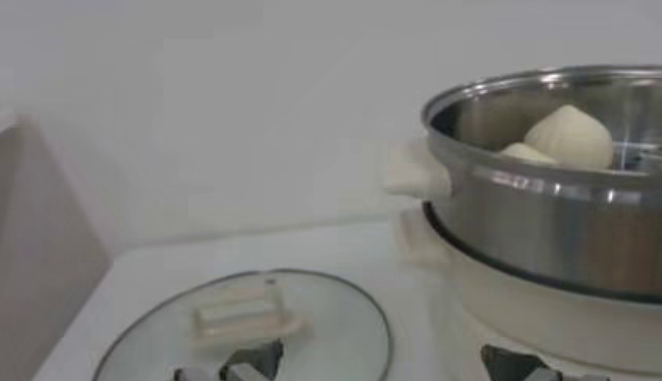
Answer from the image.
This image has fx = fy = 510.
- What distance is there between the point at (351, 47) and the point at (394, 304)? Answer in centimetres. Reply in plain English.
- The point at (351, 47) and the point at (394, 304) sit about 31.7 cm from each other.
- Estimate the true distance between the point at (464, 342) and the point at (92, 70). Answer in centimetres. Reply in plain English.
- Measured in 3D, the distance from the point at (464, 342) to the point at (92, 70) is 54.9 cm.
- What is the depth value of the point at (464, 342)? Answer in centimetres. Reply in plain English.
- The point at (464, 342) is at a depth of 38.7 cm.
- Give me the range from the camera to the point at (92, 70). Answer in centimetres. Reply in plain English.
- Seen from the camera, the point at (92, 70) lies at a depth of 66.0 cm.
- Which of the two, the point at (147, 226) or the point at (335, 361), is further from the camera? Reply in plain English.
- For the point at (147, 226) versus the point at (335, 361), the deeper object is the point at (147, 226).
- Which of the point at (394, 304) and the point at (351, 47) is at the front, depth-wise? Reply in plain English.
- Between the point at (394, 304) and the point at (351, 47), the lens is nearest to the point at (394, 304).
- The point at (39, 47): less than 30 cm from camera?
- no
